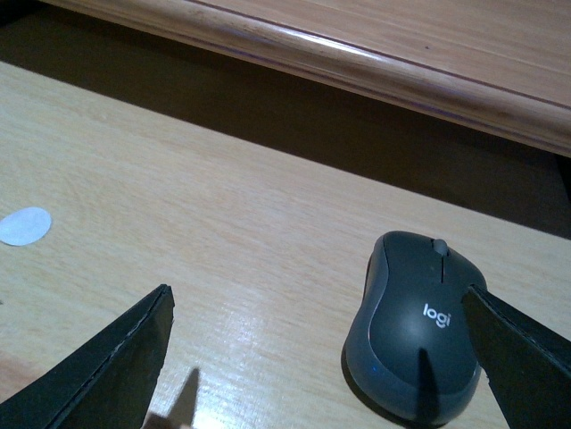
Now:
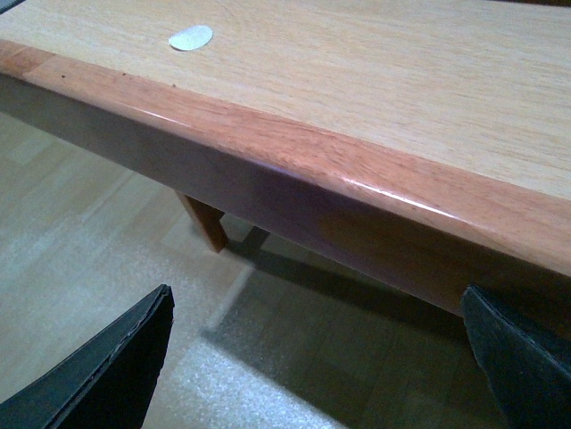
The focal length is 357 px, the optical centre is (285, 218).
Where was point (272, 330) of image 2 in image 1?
hidden
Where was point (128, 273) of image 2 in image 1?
out of view
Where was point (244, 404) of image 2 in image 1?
out of view
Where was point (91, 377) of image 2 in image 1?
on the gripper
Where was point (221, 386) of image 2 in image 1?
out of view
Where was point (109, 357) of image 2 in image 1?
on the gripper
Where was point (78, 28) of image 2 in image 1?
out of view
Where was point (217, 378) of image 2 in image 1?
out of view
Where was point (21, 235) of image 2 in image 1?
out of view
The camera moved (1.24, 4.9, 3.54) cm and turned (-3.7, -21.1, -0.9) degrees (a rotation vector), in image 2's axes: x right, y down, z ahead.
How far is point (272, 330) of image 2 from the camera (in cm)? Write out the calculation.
In image 1: hidden, so can't triangulate
Depth: about 77.3 cm
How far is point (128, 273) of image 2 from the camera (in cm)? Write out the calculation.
In image 1: out of view, so can't triangulate
Depth: about 87.0 cm
